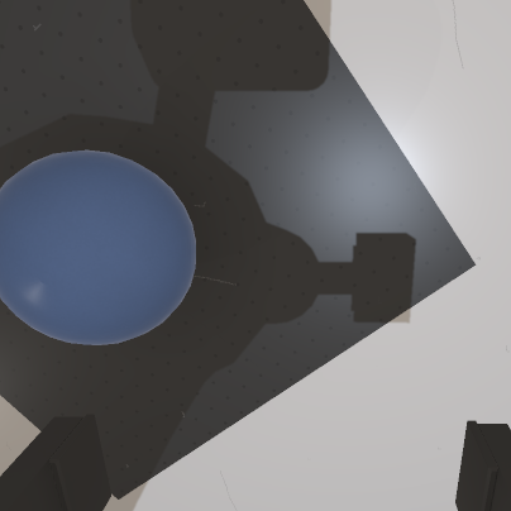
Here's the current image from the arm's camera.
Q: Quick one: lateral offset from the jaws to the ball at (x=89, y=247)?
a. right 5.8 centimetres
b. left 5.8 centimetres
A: b
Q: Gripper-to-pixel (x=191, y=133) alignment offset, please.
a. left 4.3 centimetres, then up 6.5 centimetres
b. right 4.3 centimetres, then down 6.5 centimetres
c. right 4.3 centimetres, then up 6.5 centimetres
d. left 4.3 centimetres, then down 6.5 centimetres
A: a
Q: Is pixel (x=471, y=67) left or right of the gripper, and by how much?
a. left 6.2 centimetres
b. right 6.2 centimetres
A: b
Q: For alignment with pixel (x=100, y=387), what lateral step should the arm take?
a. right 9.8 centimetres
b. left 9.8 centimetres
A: b
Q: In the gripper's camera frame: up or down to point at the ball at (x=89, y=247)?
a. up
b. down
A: a
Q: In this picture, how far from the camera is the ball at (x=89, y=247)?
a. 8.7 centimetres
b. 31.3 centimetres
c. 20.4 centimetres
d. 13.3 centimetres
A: d
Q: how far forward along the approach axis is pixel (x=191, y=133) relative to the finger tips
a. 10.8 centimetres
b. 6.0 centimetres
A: a
